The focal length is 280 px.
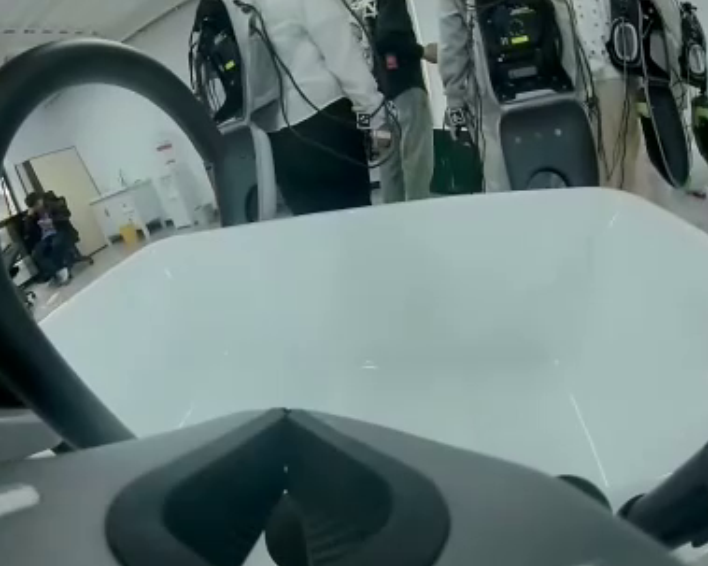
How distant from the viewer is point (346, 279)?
2.467 ft

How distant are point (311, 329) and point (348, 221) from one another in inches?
13.00

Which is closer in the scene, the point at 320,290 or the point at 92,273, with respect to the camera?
the point at 320,290

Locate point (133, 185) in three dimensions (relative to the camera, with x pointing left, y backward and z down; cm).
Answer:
(280.2, -282.9, -128.2)

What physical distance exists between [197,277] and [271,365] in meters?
0.369

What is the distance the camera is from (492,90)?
29.79 inches

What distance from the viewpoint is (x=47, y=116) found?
89.70 inches

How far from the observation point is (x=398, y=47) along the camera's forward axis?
42.71 inches

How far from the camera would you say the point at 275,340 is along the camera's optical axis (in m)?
0.836

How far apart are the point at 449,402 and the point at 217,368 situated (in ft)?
2.282

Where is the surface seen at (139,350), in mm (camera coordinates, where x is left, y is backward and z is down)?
(611, -657, 205)

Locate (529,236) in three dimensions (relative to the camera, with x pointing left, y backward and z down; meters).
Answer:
(-0.428, -0.656, -0.108)

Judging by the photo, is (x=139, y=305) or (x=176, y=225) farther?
(x=176, y=225)

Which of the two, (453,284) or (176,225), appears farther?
(176,225)

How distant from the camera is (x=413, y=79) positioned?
3.985ft

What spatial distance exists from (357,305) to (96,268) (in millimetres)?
3417

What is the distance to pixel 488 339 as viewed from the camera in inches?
29.58

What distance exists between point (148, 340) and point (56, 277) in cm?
320.2

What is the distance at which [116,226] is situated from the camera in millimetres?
3019

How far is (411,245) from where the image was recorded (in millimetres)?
700

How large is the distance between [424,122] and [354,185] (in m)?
0.715
